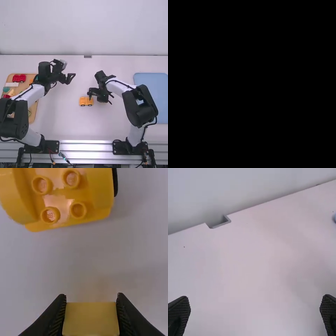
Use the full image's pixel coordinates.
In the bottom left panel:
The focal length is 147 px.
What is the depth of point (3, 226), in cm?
10.4
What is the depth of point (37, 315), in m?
0.131
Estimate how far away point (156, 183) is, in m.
0.092
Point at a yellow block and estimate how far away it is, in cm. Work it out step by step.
Pixel: (91, 319)
Endpoints: (64, 319), (117, 319)
Apparent size = 117 - 64 = 53 px
Actual size ~ 3.0 cm
Depth = focal length * actual size / apparent size = 147 * 3.0 / 53 = 8.3 cm
